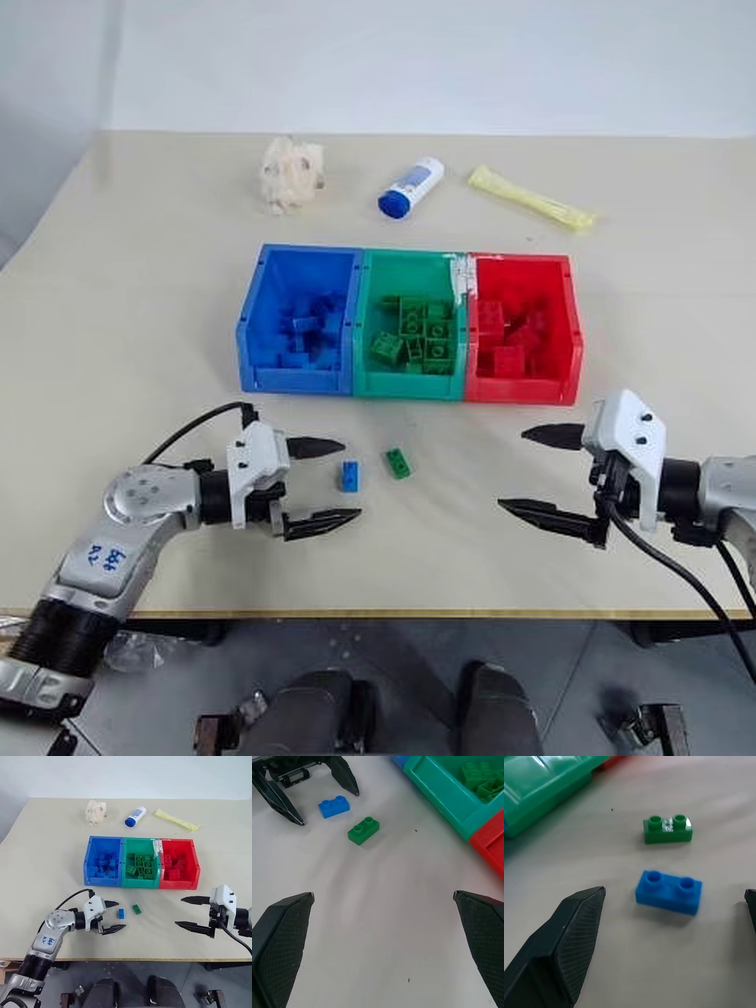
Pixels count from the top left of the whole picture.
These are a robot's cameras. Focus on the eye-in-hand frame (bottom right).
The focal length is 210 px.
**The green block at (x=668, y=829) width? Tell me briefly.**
roughly 17 millimeters

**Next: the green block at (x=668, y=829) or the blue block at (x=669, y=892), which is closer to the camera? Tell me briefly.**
The blue block is closest.

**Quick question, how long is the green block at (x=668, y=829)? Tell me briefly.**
Looks like 32 millimeters.

